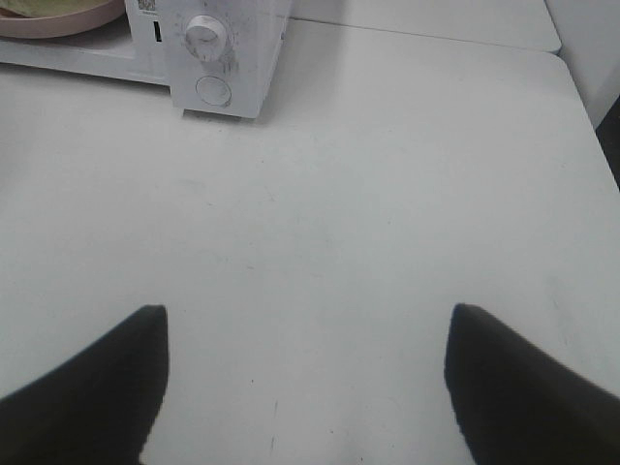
### If the camera pans left, will the round button at (x=214, y=91) drift toward the middle of the frame?
yes

### Reading the photo left to right like a line of English text, do you come to the microwave at (x=211, y=50) before or after the photo's centre?
before

### Suppose the robot wants the microwave at (x=211, y=50) to leave its view as fast as possible. Should it rotate the camera right or left?
right

### To get the round button at (x=214, y=91) more centred, should the arm rotate the camera a bit left?
yes

